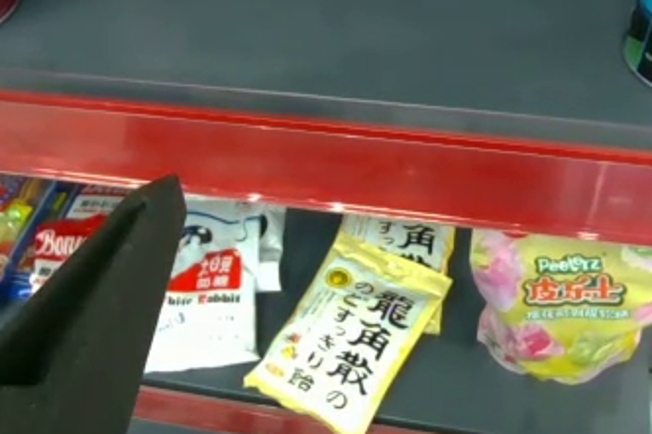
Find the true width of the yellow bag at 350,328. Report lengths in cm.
It measures about 12.7 cm.
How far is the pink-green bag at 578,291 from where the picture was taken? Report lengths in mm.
Approximately 533 mm.
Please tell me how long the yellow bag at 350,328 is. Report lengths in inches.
I'd put the yellow bag at 350,328 at 7.3 in.
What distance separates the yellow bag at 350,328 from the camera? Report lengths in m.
The depth is 0.660 m.
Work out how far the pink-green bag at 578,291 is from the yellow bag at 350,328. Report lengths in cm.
About 23.8 cm, straight-line.
